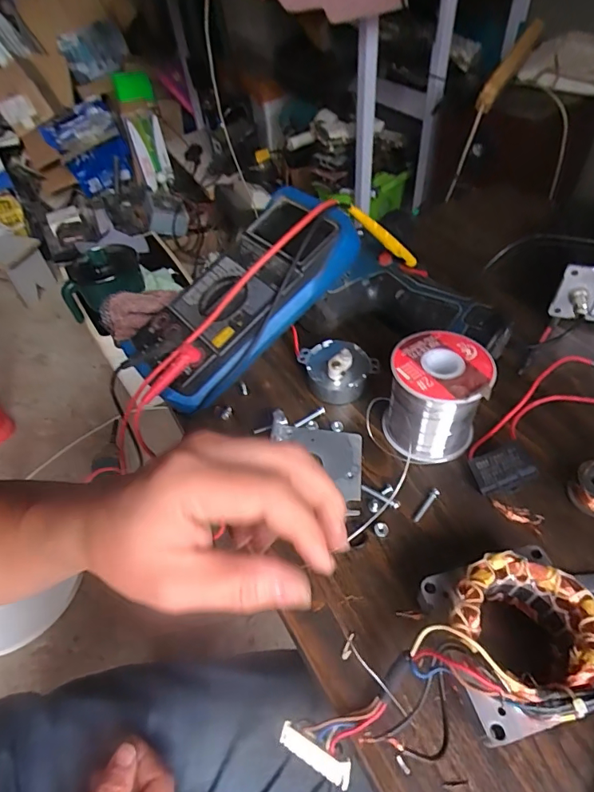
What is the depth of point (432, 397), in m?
0.277
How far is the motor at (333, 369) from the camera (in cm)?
35.2
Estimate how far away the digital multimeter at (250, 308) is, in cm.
34.9
